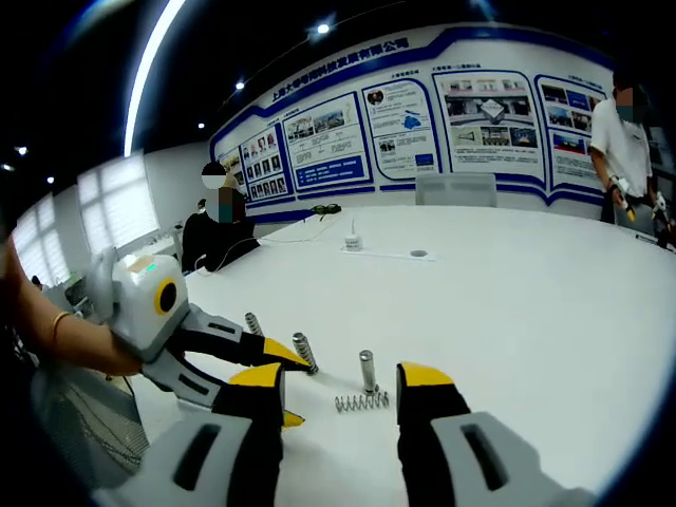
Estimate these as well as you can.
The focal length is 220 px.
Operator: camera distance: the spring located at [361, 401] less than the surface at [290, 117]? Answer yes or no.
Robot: Yes.
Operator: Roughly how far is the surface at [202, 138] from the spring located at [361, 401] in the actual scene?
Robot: As the crow flies, the surface at [202, 138] to the spring located at [361, 401] is 5379 millimeters.
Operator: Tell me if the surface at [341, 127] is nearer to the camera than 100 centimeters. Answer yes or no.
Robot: No.
